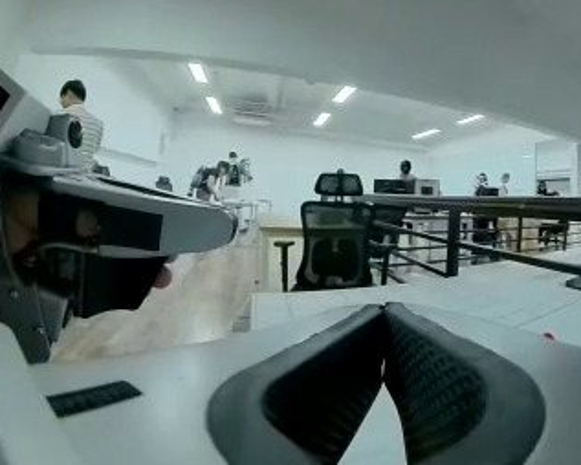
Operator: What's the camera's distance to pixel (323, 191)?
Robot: ~198.8 centimeters.
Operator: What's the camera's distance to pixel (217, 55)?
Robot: ~232.1 centimeters.
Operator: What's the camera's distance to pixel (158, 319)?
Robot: ~217.8 centimeters.
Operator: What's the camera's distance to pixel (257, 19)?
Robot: ~225.9 centimeters.
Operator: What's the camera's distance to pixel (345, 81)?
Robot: ~247.6 centimeters.
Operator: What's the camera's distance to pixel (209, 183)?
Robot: ~490.0 centimeters.
